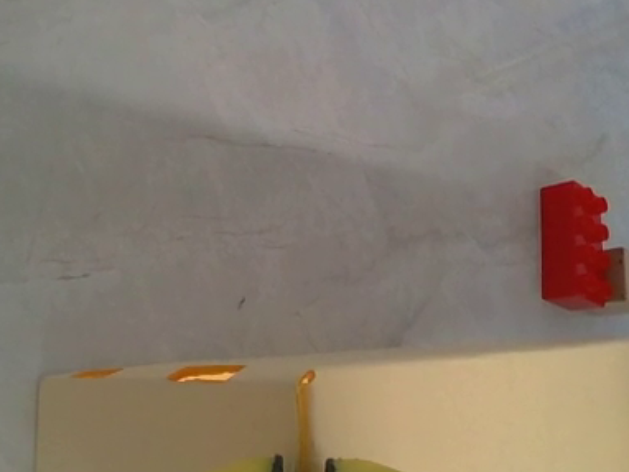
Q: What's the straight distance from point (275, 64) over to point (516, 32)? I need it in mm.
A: about 193 mm
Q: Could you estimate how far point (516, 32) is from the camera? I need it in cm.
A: about 37.4 cm
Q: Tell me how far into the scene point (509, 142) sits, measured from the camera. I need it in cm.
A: about 34.8 cm
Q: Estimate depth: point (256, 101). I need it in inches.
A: about 9.1 in
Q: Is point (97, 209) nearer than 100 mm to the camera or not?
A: no
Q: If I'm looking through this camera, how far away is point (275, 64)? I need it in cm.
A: about 24.1 cm
